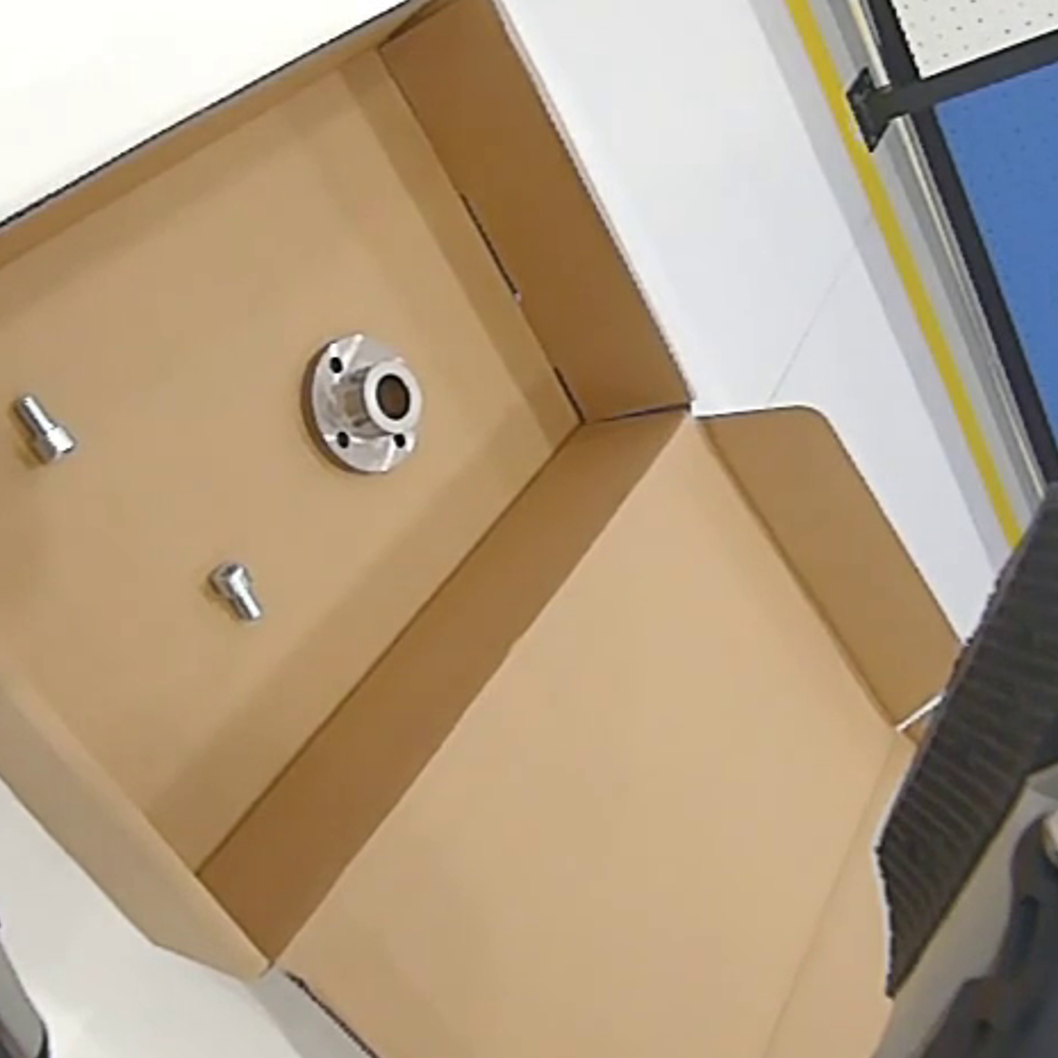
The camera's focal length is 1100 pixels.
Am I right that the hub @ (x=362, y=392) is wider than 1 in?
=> Yes.
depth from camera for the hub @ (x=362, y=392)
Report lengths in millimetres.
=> 420 mm.
